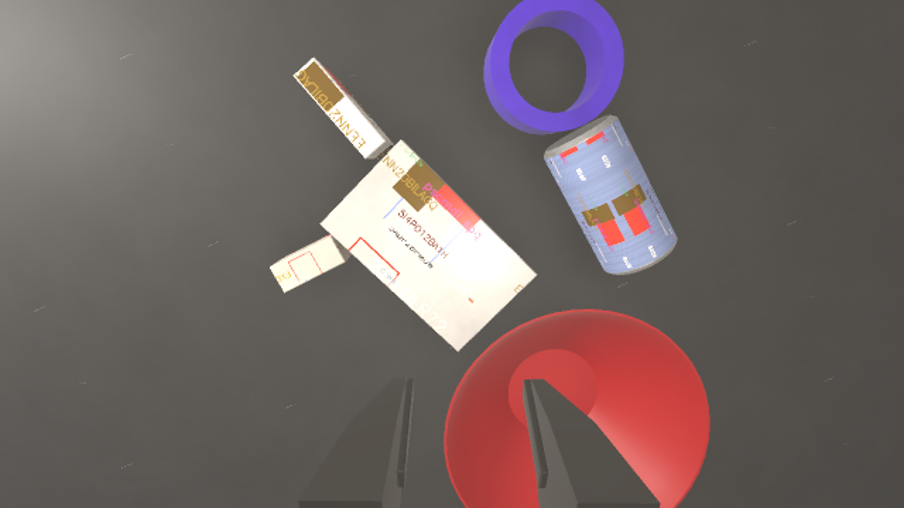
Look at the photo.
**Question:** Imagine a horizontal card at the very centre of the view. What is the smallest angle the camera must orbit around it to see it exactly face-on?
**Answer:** Approximately 11°

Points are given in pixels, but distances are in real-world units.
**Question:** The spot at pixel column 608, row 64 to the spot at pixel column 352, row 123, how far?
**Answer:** Approximately 20.5 cm

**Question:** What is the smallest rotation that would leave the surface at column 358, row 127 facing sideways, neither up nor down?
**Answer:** Approximately 90°

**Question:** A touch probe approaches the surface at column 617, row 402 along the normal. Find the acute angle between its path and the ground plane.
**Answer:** Approximately 42°

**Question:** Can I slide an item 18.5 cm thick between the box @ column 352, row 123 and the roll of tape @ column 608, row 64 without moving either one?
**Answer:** No

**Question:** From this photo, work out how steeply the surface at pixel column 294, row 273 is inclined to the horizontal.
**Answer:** Approximately 0°

